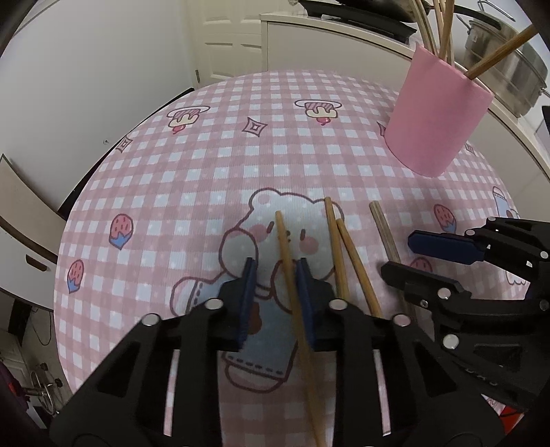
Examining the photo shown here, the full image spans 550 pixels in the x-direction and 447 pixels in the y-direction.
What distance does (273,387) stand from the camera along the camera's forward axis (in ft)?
0.29

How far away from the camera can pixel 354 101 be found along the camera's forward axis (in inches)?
8.83

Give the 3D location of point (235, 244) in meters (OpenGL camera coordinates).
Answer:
(-0.027, -0.021, -0.133)

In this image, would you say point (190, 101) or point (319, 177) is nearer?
point (319, 177)

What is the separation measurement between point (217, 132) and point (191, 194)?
0.07 metres

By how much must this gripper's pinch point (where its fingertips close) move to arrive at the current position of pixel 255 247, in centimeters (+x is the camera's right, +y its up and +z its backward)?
(-1.3, 1.3, -0.2)

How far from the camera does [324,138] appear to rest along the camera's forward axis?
18.5 centimetres

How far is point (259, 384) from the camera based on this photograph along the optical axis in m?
0.09

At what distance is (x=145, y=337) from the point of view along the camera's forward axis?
5.4 cm

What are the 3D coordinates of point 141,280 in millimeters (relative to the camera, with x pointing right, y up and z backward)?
(-92, -46, -117)

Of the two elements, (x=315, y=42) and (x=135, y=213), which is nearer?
(x=135, y=213)

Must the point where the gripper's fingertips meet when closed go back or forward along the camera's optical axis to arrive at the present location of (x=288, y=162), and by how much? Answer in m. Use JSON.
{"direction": "forward", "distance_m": 0.038}

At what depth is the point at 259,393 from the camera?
8.6 cm

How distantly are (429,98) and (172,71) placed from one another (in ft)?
5.28

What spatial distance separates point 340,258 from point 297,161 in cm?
8.5

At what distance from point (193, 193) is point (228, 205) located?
0.102ft

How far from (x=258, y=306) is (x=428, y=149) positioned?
182 millimetres

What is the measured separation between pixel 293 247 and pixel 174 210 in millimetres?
90

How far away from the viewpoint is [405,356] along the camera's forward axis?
0.151ft

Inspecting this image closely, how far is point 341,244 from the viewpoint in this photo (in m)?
0.13

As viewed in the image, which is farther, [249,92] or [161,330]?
[249,92]

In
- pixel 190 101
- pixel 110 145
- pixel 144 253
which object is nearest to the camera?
pixel 144 253

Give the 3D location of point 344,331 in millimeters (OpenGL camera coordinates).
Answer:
(23, -40, -61)

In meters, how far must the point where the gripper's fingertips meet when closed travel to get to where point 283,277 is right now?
0.01

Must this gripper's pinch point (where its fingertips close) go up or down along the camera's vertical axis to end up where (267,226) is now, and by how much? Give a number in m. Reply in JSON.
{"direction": "up", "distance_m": 0.025}

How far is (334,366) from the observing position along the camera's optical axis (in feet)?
0.31

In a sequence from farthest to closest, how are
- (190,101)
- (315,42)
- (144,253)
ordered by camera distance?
(315,42) → (190,101) → (144,253)
